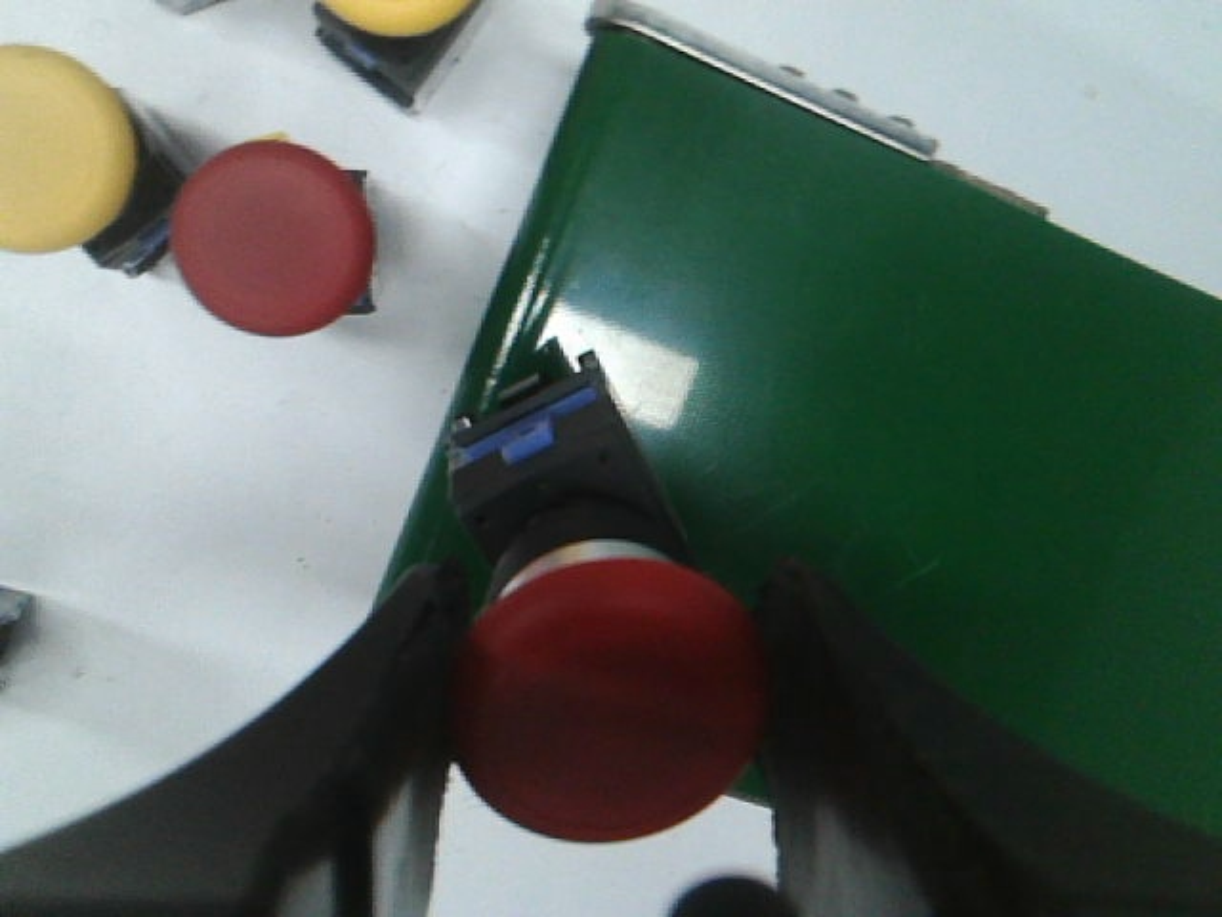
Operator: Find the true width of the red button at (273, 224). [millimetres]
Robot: 38 millimetres
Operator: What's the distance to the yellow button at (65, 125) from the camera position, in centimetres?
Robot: 17.7 centimetres
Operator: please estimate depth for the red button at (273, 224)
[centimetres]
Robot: 18.4 centimetres
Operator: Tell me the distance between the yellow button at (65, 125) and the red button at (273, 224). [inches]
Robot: 1.6 inches
